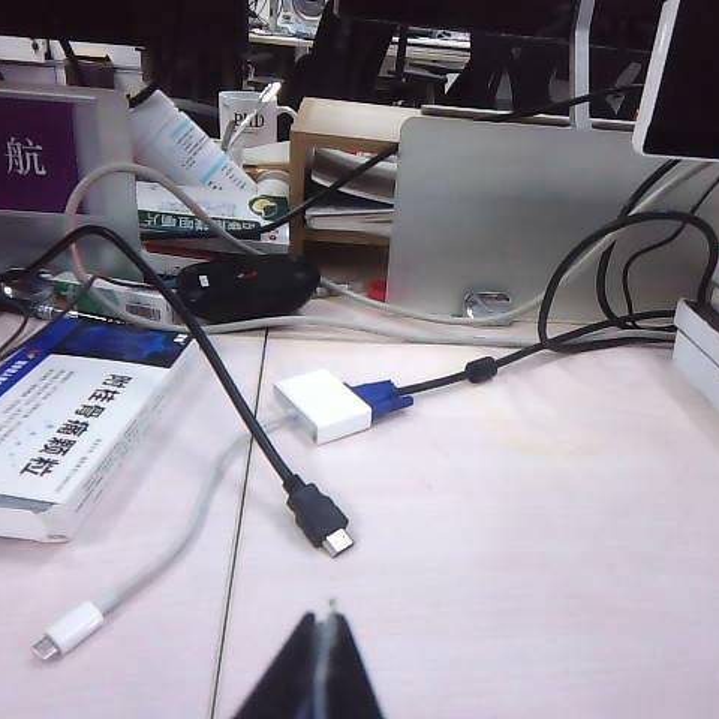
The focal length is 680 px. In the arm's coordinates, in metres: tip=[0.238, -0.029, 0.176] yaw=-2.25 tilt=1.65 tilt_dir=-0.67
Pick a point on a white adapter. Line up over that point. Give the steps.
White adapter: at (325, 406)
Spot straight below the gripper: below the picture
Offset right in the picture ≈ -0.026 m
Offset up in the picture ≈ 0.299 m
Picture right, in the arm's axes = (cos(yaw), sin(yaw)) = (cos(-2.25), sin(-2.25)) = (-0.628, -0.778)
Picture up, in the arm's axes = (-sin(yaw), cos(yaw)) = (0.778, -0.628)
Move = offset right × picture right + offset up × picture up = -0.026 × (-0.628, -0.778) + 0.299 × (0.778, -0.628) = (0.249, -0.168) m
New position = tip + move = (0.238, -0.029) + (0.249, -0.168) = (0.487, -0.197) m
Length of the move = √(0.249² + (-0.168)²) = 0.300 m
Lined up to begin with (within 0.02 m)? 0.300 ≥ 0.02, so no
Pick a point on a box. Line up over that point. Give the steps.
Box: at (41, 435)
Spot straight below the gripper: below the picture
Offset right in the picture ≈ -0.168 m
Offset up in the picture ≈ 0.236 m
Picture right, in the arm's axes = (cos(yaw), sin(yaw)) = (cos(-2.25), sin(-2.25)) = (-0.628, -0.778)
Picture up, in the arm's axes = (-sin(yaw), cos(yaw)) = (0.778, -0.628)
Move = offset right × picture right + offset up × picture up = -0.168 × (-0.628, -0.778) + 0.236 × (0.778, -0.628) = (0.289, -0.018) m
New position = tip + move = (0.238, -0.029) + (0.289, -0.018) = (0.527, -0.047) m
Length of the move = √(0.289² + (-0.018)²) = 0.290 m
Lined up to begin with (within 0.02 m)? 0.290 ≥ 0.02, so no
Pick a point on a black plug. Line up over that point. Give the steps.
Black plug: at (321, 525)
Spot straight below the gripper: below the picture
Offset right in the picture ≈ -0.019 m
Offset up in the picture ≈ 0.198 m
Picture right, in the arm's axes = (cos(yaw), sin(yaw)) = (cos(-2.25), sin(-2.25)) = (-0.628, -0.778)
Picture up, in the arm's axes = (-sin(yaw), cos(yaw)) = (0.778, -0.628)
Move = offset right × picture right + offset up × picture up = -0.019 × (-0.628, -0.778) + 0.198 × (0.778, -0.628) = (0.166, -0.110) m
New position = tip + move = (0.238, -0.029) + (0.166, -0.110) = (0.404, -0.139) m
Length of the move = √(0.166² + (-0.110)²) = 0.199 m
Lined up to begin with (within 0.02 m)? 0.199 ≥ 0.02, so no
